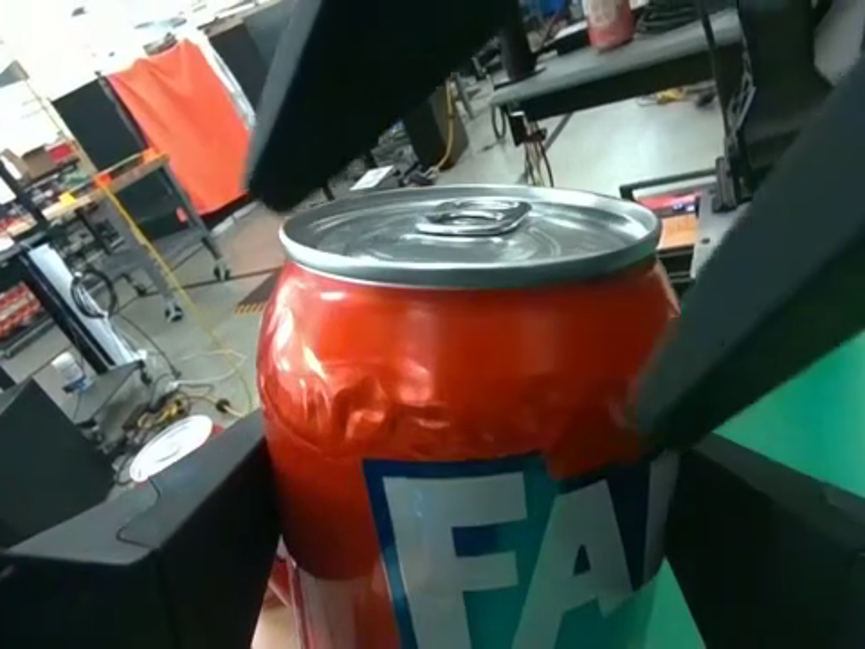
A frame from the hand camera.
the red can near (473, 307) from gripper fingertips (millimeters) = 46
